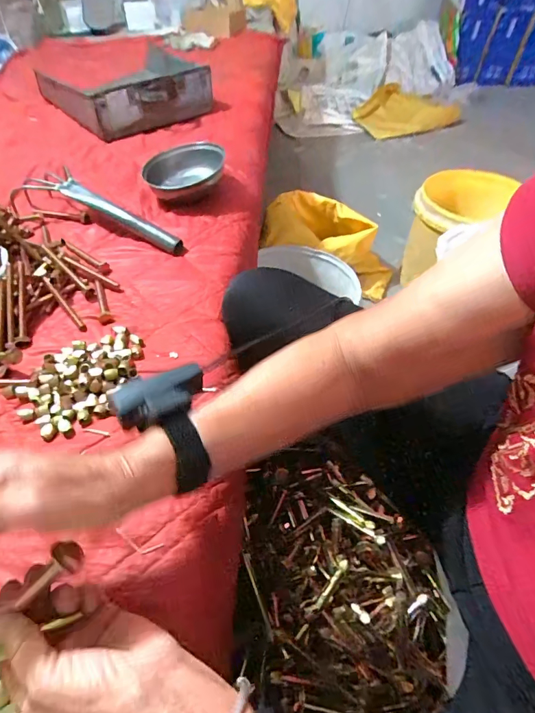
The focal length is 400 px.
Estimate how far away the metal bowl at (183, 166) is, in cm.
67.7
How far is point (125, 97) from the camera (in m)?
0.854
